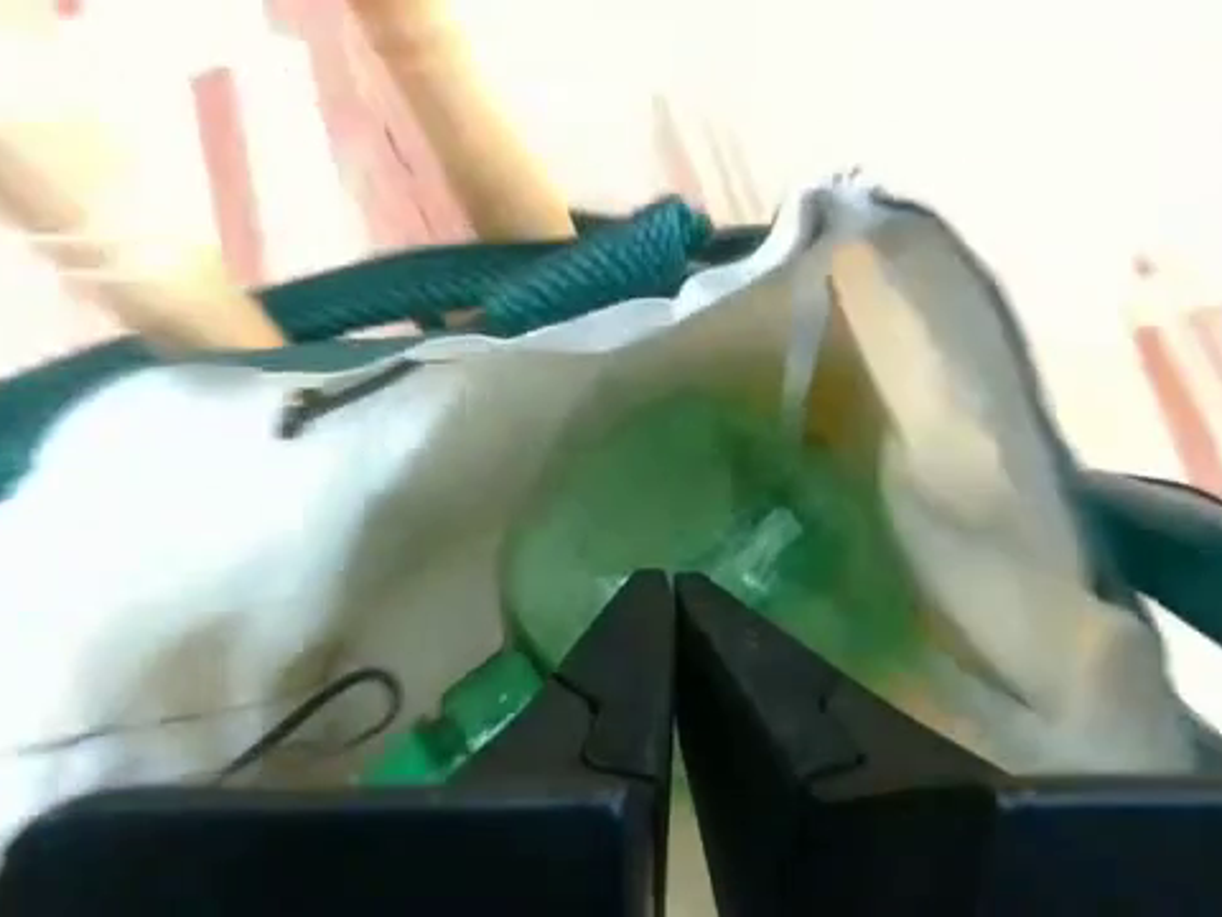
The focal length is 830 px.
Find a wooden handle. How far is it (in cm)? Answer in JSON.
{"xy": [512, 199], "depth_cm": 27.0}
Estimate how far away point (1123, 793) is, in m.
0.035
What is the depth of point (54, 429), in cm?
12.6
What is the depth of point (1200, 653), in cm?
22.4
